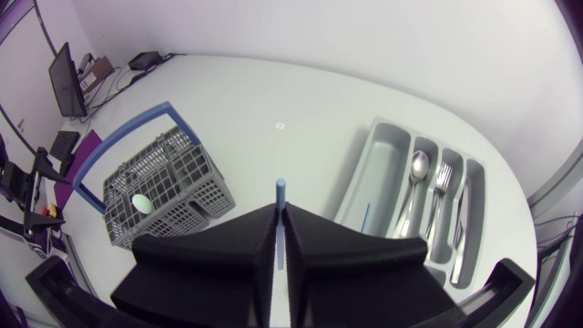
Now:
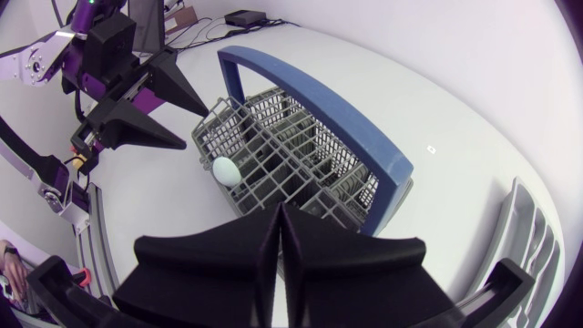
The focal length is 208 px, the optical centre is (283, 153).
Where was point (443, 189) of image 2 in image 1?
[290, 155]
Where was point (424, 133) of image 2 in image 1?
[274, 115]
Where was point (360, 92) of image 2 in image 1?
[222, 101]
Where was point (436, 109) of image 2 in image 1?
[291, 89]
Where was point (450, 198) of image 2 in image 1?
[299, 160]
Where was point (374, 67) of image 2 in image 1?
[238, 73]
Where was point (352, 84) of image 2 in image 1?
[216, 96]
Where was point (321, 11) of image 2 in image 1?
[196, 37]
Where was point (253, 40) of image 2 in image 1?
[151, 81]
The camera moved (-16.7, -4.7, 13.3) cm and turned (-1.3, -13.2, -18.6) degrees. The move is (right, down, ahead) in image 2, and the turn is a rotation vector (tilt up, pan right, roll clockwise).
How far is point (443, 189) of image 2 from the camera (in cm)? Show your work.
Same point in image 1: (290, 155)
Lens distortion: too large to triangulate
Depth ≈ 27.5 cm
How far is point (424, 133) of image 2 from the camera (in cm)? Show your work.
Same point in image 1: (274, 115)
Lens distortion: too large to triangulate
Depth ≈ 35.4 cm
